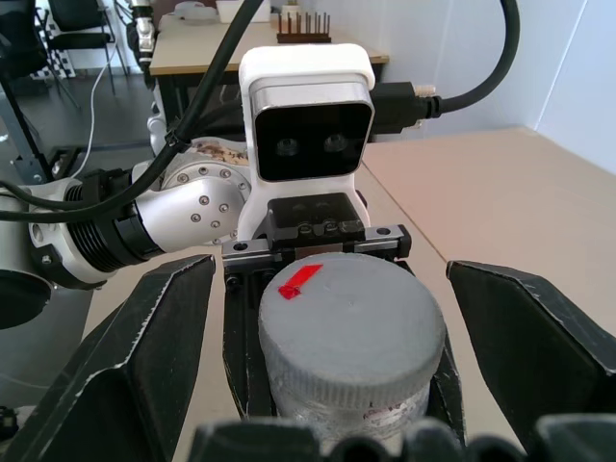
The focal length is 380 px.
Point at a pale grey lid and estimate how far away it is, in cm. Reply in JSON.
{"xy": [356, 342], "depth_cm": 8.5}
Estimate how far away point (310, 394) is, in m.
0.081
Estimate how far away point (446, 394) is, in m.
0.097
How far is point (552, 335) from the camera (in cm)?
6.6
